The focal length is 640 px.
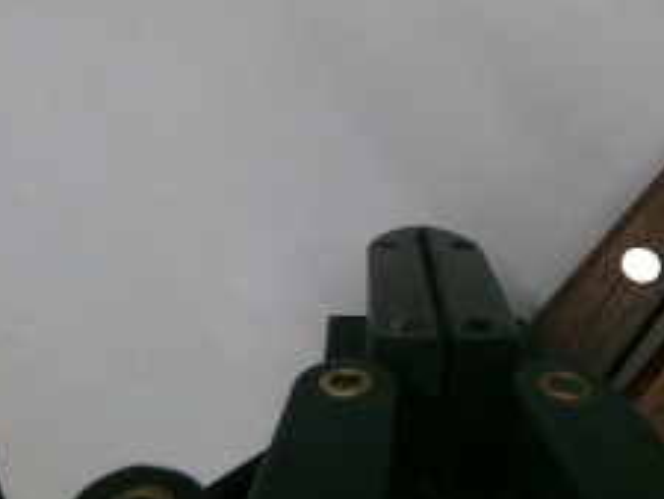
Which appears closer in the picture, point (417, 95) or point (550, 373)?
point (550, 373)

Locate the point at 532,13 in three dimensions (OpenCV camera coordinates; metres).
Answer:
(0.041, -0.049, 0.129)

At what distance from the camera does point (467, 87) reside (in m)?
0.125

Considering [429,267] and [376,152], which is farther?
[376,152]

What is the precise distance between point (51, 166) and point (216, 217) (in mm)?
40

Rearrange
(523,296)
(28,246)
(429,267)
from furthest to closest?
(28,246)
(523,296)
(429,267)

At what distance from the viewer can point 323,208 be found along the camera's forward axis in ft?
0.398

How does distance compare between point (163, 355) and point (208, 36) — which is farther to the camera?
point (208, 36)

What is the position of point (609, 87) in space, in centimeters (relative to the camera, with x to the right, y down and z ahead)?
(5.3, -3.1, 12.0)

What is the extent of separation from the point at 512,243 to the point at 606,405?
0.053 metres

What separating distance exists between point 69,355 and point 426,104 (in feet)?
0.270

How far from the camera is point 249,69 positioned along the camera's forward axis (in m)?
0.136

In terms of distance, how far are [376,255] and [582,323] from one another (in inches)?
1.36

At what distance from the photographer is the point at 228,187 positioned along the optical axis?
127mm

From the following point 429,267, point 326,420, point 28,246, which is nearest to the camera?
point 326,420

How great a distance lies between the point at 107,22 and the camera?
0.147m

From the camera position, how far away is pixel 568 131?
4.67 inches

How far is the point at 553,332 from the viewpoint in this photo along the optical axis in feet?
0.319

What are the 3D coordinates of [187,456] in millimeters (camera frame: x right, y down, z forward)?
(-24, 35, 110)

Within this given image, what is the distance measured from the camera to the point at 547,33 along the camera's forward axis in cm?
12.6

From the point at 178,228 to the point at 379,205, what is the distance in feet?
0.128

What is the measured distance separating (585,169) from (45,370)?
105 mm

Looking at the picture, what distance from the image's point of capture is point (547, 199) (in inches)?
4.51
